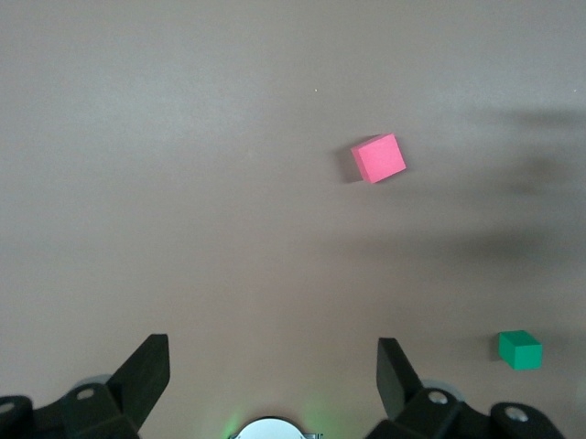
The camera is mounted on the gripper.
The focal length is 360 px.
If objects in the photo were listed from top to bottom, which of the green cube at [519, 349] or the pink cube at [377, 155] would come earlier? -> the pink cube
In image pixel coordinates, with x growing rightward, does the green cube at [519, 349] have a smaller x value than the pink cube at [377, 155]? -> no
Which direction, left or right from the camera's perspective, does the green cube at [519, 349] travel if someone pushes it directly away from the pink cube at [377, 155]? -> right
